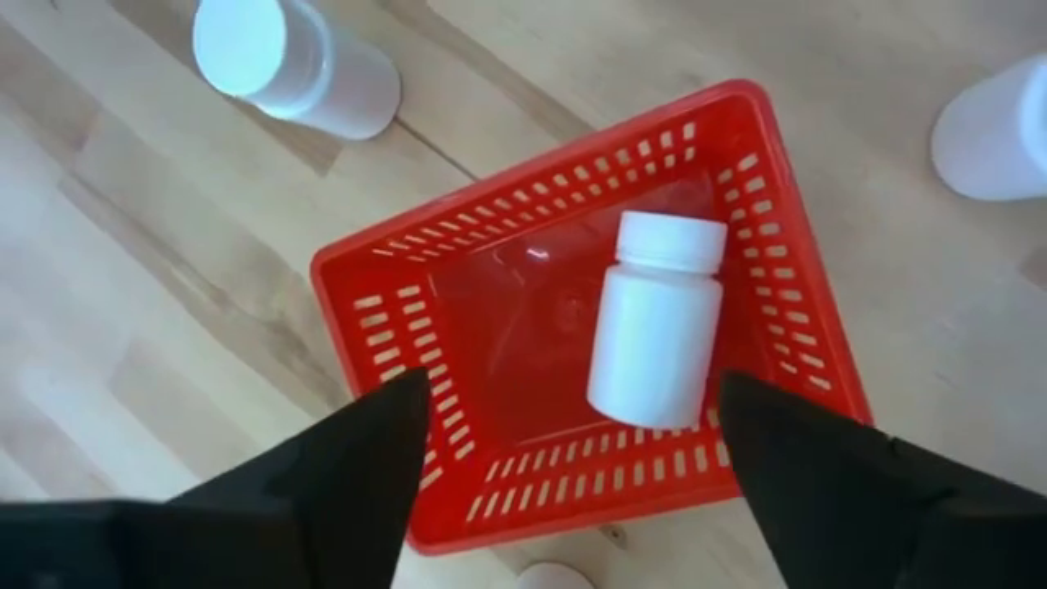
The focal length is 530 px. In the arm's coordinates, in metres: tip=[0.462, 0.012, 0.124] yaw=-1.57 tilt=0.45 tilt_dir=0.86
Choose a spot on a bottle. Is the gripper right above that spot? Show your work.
Bottle: at (663, 292)
Going straight down, the gripper lands at: (630, 345)
Error right in the image ≈ 0.010 m
Error up in the image ≈ 0.018 m
Image right, in the arm's axes = (cos(yaw), sin(yaw)) = (cos(-1.57), sin(-1.57)) = (0.001, -1.000)
Image up, in the arm's axes = (-sin(yaw), cos(yaw)) = (1.000, 0.001)
Move = error right × image right + error up × image up = 0.010 × (0.001, -1.000) + 0.018 × (1.000, 0.001) = (0.018, -0.010) m
Target = tip + move = (0.462, 0.012) + (0.018, -0.010) = (0.480, 0.002) m
Length of the move = √(0.018² + (-0.010)²) = 0.021 m
Lined up (within 0.02 m)? 0.021 ≥ 0.02, so no
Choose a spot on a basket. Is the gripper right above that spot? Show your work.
Basket: at (460, 287)
Going straight down, the gripper lands at: (630, 345)
Error right in the image ≈ -0.078 m
Error up in the image ≈ 0.017 m
Image right, in the arm's axes = (cos(yaw), sin(yaw)) = (cos(-1.57), sin(-1.57)) = (0.001, -1.000)
Image up, in the arm's axes = (-sin(yaw), cos(yaw)) = (1.000, 0.001)
Move = error right × image right + error up × image up = -0.078 × (0.001, -1.000) + 0.017 × (1.000, 0.001) = (0.017, 0.078) m
Target = tip + move = (0.462, 0.012) + (0.017, 0.078) = (0.479, 0.090) m
Length of the move = √(0.017² + 0.078²) = 0.080 m
Lined up (within 0.02 m)? 0.080 ≥ 0.02, so no
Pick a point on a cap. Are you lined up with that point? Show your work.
Cap: at (671, 242)
Going straight down, the gripper lands at: (630, 345)
Error right in the image ≈ 0.013 m
Error up in the image ≈ 0.033 m
Image right, in the arm's axes = (cos(yaw), sin(yaw)) = (cos(-1.57), sin(-1.57)) = (0.001, -1.000)
Image up, in the arm's axes = (-sin(yaw), cos(yaw)) = (1.000, 0.001)
Move = error right × image right + error up × image up = 0.013 × (0.001, -1.000) + 0.033 × (1.000, 0.001) = (0.033, -0.013) m
Target = tip + move = (0.462, 0.012) + (0.033, -0.013) = (0.495, -0.001) m
Length of the move = √(0.033² + (-0.013)²) = 0.035 m
Lined up (within 0.02 m)? 0.035 ≥ 0.02, so no
